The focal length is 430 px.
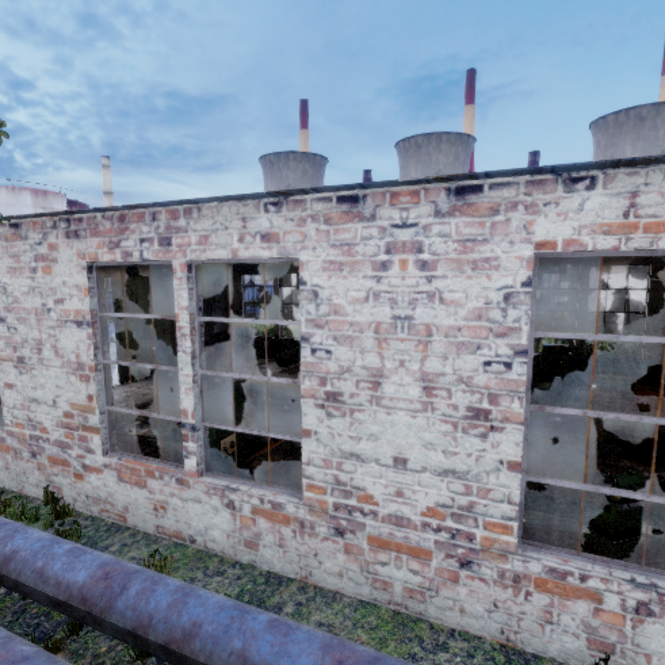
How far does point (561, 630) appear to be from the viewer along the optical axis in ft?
15.0

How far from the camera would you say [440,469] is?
4.86 meters

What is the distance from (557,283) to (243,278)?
45.8 metres

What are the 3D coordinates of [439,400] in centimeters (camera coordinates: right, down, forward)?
(117, 74, 476)

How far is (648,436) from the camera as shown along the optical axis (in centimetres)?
1047

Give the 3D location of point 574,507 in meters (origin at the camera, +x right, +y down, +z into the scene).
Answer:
(4.04, 2.91, 7.26)

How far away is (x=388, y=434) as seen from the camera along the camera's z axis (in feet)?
16.6

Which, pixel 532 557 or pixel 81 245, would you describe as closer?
pixel 532 557

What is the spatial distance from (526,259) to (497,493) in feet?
8.10

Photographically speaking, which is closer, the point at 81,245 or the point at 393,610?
the point at 393,610

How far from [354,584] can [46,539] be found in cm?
359

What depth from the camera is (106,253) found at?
6.46 metres

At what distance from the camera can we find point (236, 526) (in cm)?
614

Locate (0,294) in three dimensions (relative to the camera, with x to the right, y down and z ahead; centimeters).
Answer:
(-587, -67, 760)

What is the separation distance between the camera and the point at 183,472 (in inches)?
258

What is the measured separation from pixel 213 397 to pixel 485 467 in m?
4.50

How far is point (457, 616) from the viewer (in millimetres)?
5011

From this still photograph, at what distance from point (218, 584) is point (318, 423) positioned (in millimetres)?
2621

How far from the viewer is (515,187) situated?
13.8 ft

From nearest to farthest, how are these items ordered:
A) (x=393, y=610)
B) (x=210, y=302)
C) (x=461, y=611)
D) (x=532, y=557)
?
(x=532, y=557), (x=461, y=611), (x=393, y=610), (x=210, y=302)

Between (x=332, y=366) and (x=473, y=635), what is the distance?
345cm

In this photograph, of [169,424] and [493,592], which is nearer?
[493,592]

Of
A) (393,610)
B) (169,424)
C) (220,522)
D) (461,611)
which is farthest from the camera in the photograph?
(169,424)
